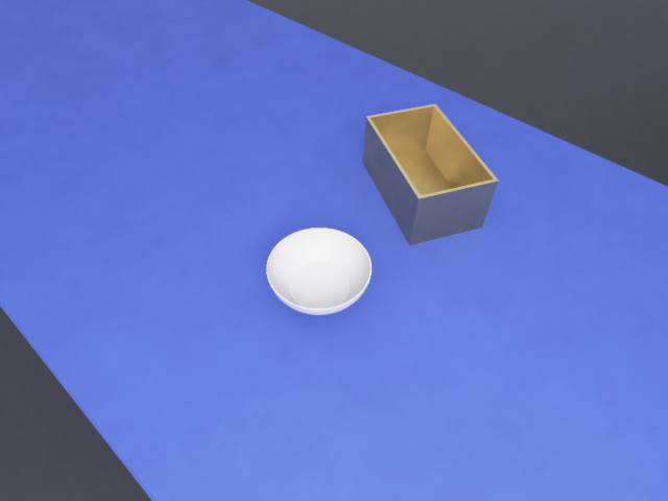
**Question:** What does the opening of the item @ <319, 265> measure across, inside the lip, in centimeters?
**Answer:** 9

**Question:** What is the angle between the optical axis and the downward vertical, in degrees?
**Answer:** 41

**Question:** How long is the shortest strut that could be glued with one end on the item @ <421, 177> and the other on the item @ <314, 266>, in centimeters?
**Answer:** 6

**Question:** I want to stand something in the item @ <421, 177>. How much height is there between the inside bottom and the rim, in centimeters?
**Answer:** 6

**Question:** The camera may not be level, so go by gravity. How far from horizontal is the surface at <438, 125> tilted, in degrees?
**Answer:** 90

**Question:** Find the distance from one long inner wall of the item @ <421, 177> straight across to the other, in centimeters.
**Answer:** 7

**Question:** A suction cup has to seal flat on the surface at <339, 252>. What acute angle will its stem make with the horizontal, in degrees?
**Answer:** 39

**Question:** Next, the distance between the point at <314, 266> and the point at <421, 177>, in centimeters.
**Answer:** 17

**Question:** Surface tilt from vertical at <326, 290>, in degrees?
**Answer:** 90

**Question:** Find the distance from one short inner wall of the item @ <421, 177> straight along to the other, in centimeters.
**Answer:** 12

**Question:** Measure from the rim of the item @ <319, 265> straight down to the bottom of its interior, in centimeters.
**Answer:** 3

